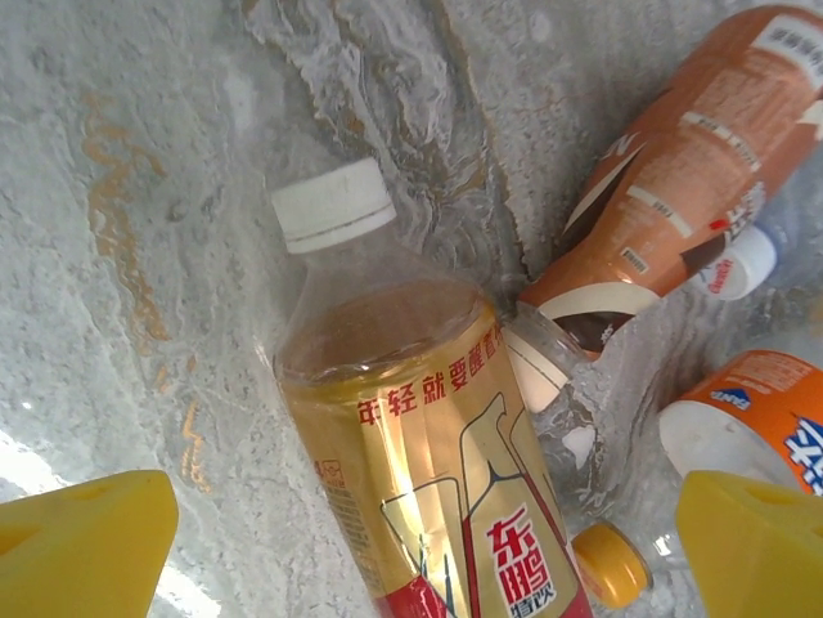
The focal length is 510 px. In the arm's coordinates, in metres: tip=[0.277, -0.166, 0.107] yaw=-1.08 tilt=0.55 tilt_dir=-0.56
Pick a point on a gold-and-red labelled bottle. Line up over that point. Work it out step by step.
Gold-and-red labelled bottle: pixel (425, 439)
Spot straight below the gripper: (360, 434)
Error right in the picture ≈ 0.014 m
Error up in the picture ≈ -0.003 m
Picture right, in the arm's axes = (cos(yaw), sin(yaw)) = (cos(-1.08), sin(-1.08)) = (0.471, -0.882)
Picture up, in the arm's axes = (-sin(yaw), cos(yaw)) = (0.882, 0.471)
Move = error right × picture right + error up × picture up = 0.014 × (0.471, -0.882) + (-0.003) × (0.882, 0.471) = (0.004, -0.014) m
Goal = tip + move = (0.277, -0.166) + (0.004, -0.014) = (0.281, -0.180) m
Length of the move = √(0.004² + (-0.014)²) = 0.015 m
Lined up to begin with (within 0.02 m)? 0.015 < 0.02, so yes
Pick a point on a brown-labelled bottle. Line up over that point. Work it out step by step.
Brown-labelled bottle: pixel (682, 169)
Spot straight below the gripper: (360, 434)
Error right in the picture ≈ 0.116 m
Error up in the picture ≈ 0.066 m
Picture right, in the arm's axes = (cos(yaw), sin(yaw)) = (cos(-1.08), sin(-1.08)) = (0.471, -0.882)
Picture up, in the arm's axes = (-sin(yaw), cos(yaw)) = (0.882, 0.471)
Move = error right × picture right + error up × picture up = 0.116 × (0.471, -0.882) + 0.066 × (0.882, 0.471) = (0.113, -0.071) m
Goal = tip + move = (0.277, -0.166) + (0.113, -0.071) = (0.390, -0.237) m
Length of the move = √(0.113² + (-0.071)²) = 0.133 m
Lined up to begin with (within 0.02 m)? 0.133 ≥ 0.02, so no
